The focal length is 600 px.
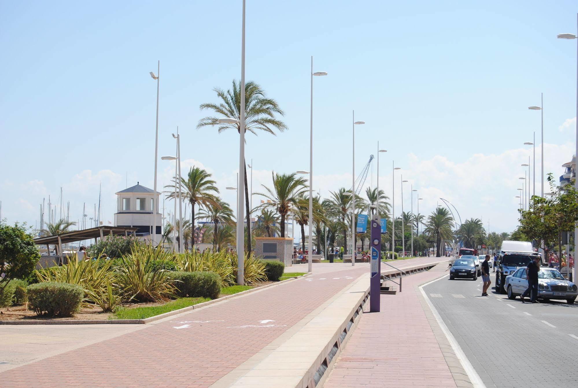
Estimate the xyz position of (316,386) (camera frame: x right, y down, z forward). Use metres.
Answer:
(0.33, 2.31, 7.23)

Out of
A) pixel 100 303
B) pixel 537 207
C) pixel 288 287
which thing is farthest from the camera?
pixel 537 207

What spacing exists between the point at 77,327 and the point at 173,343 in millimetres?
3637

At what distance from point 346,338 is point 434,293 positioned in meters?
16.7

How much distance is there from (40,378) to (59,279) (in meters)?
8.85

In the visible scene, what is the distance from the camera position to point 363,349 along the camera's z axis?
10.6 m

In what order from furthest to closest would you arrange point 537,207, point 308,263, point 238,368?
1. point 308,263
2. point 537,207
3. point 238,368

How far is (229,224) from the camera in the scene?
79062 millimetres

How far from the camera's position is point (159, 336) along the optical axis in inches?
452

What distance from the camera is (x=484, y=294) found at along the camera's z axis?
26.3 m

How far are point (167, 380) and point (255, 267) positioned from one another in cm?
1948

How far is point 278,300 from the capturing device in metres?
19.3

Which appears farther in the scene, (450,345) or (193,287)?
(193,287)

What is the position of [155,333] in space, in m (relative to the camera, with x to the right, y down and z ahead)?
(-2.66, 2.77, 11.96)

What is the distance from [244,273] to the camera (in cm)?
2552

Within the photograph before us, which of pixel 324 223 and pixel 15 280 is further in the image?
pixel 324 223

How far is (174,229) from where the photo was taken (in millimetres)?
51094

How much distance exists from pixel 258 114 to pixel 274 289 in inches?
511

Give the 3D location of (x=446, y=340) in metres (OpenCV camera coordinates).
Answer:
(3.04, 2.84, 11.65)

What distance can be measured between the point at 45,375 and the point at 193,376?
6.26 ft

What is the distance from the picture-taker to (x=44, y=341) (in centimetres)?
1105

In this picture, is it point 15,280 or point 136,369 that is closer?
point 136,369

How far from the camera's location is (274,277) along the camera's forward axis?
29094 mm
